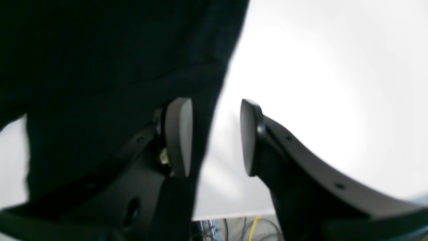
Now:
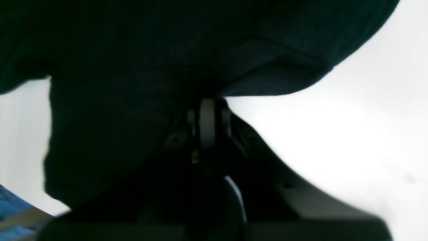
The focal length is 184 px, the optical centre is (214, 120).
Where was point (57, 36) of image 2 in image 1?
[23, 83]
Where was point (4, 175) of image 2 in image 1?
out of view
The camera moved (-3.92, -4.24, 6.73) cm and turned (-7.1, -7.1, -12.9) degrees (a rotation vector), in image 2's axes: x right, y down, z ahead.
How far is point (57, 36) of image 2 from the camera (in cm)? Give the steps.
Match in image 1: (23, 83)
Lens distortion: small
With the camera's turn undone = (23, 83) rotated by (7.1, 7.1, 12.9) degrees = (72, 27)
Shift in x = 72 - 57 = 15 px
Pixels from centre = 72 - 214 = -142 px
Depth = (focal length * move right - pixels from centre * move ahead) / shift = (184 * (-3.92) - (-142) * 6.73) / 15 = (-721.28 - (-955.66)) / 15 = 234.38 / 15 = 15.6 cm
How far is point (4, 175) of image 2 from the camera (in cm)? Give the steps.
Match in image 1: out of view, so can't triangulate
Depth ≈ 21.9 cm
